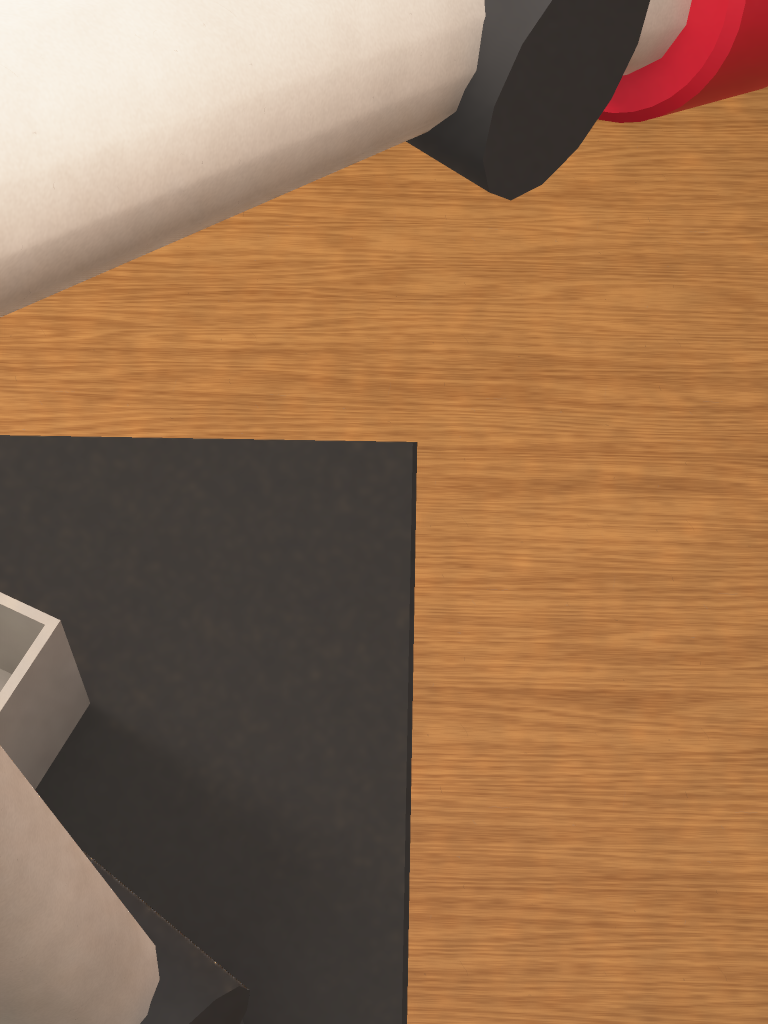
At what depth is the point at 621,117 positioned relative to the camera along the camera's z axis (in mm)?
474

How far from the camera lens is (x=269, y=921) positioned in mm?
690

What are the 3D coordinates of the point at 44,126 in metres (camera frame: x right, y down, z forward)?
(-0.049, -0.056, 0.260)

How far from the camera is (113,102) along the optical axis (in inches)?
10.77

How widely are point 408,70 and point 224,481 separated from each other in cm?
45.2

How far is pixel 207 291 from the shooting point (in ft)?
6.616

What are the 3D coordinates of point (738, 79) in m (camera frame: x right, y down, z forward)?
(0.093, -0.114, 0.472)

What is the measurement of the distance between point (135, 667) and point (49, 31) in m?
0.497

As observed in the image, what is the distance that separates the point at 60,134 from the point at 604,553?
1607 mm

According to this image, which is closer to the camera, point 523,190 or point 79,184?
point 79,184

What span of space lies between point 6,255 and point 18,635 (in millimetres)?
456

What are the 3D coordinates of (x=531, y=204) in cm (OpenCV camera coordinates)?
(17.1, -35.5, 207.7)

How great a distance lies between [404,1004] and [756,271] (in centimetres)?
148.4

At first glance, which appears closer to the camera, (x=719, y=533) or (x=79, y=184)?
(x=79, y=184)

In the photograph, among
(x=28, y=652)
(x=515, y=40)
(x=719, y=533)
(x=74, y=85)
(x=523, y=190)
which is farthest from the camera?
(x=719, y=533)

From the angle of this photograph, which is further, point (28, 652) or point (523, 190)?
point (28, 652)

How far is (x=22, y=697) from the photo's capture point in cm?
66.8

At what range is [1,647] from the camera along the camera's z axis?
2.357 ft

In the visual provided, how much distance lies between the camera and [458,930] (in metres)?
1.645

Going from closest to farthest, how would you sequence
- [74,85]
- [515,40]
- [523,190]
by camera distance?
[74,85] < [515,40] < [523,190]

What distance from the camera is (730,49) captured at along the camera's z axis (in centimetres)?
45.1

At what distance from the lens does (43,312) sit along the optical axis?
2.004 m

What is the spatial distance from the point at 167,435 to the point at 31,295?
165.5 centimetres
